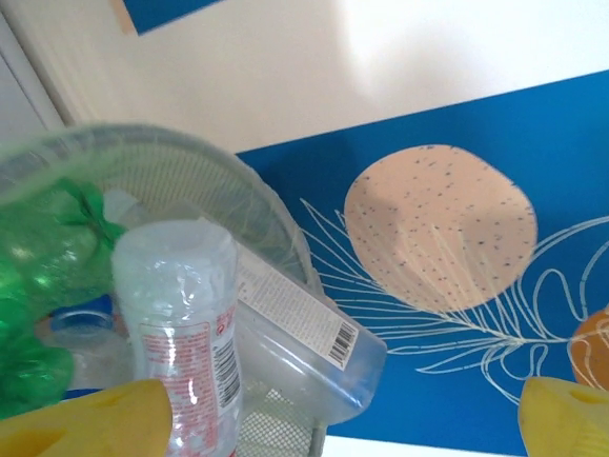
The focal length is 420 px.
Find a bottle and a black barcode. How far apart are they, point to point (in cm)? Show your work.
Bottle: at (174, 266), depth: about 17.2 cm
Black barcode: at (227, 380), depth: about 21.0 cm
Gap in the image plane: about 6.1 cm
Depth gap = 21.0 - 17.2 = 3.8 cm
Straight-line distance = sqrt(gap in the image plane^2 + depth gap^2) = sqrt(6.1^2 + 3.8^2) = 7.2 cm
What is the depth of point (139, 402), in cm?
8.1
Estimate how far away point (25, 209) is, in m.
0.171
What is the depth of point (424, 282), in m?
0.411
